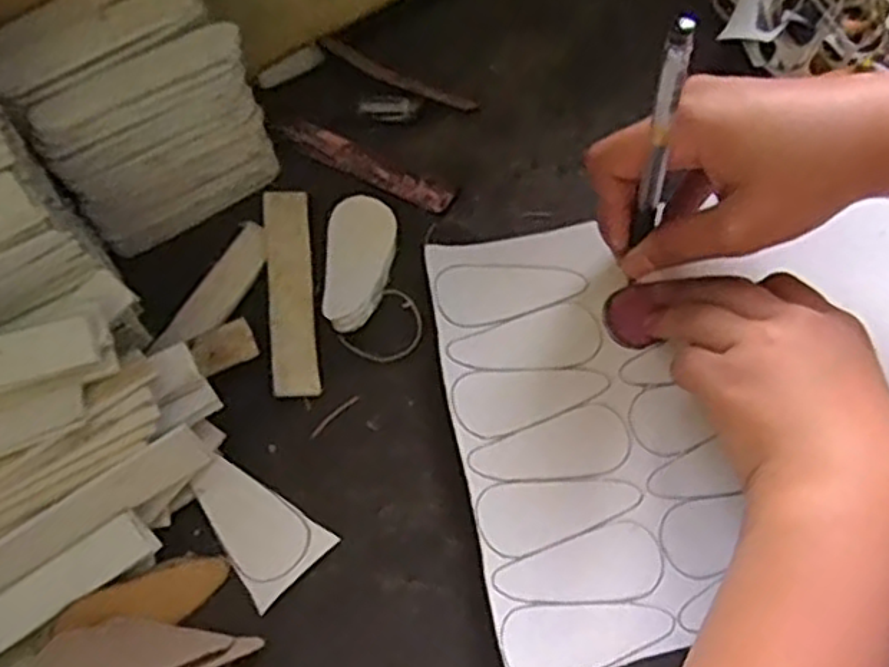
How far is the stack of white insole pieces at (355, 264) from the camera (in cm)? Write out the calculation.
Opposite edges: (363, 194), (353, 333)
True span ≈ 6.5 cm
Apparent span = √((363 - 353)² + (333 - 194)²) = 139 px
Focal length ≈ 820 px
Depth = focal length · true span / apparent span = 820 · 6.5 / 139 = 38.3 cm
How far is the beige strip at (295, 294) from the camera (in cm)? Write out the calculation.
Opposite edges: (282, 192), (297, 398)
True span ≈ 9.8 cm
Apparent span = √((297 - 282)² + (398 - 192)²) = 207 px
Depth = focal length · true span / apparent span = 820 · 9.8 / 207 = 38.8 cm
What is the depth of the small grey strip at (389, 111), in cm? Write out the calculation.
Opposite edges: (356, 109), (421, 109)
True span ≈ 3.4 cm
Apparent span = 421 - 356 = 65 px
Depth = focal length · true span / apparent span = 820 · 3.4 / 65 = 42.9 cm
